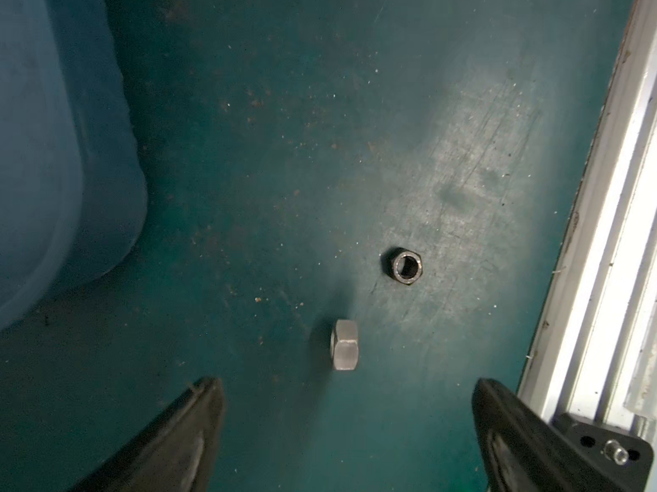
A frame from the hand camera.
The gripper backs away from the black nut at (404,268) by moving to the left.
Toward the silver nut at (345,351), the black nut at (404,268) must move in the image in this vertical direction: down.
